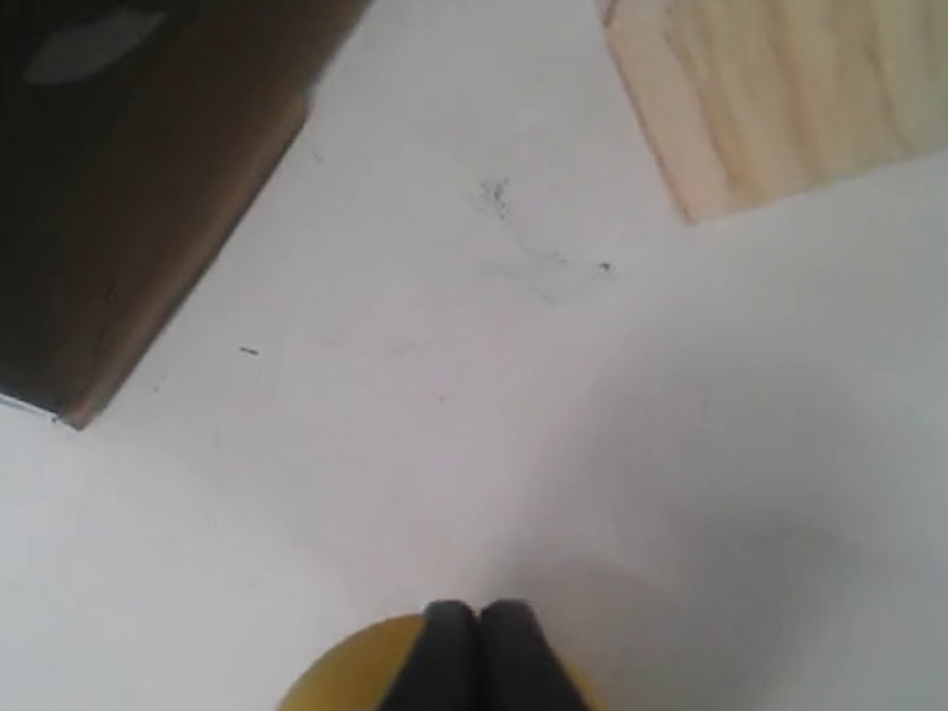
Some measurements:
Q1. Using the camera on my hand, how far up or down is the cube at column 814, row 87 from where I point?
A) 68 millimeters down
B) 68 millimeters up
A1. B

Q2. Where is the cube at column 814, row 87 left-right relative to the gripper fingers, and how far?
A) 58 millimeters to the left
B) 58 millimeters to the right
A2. B

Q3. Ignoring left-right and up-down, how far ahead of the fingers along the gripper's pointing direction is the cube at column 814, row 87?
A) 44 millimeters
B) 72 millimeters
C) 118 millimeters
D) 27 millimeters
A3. B

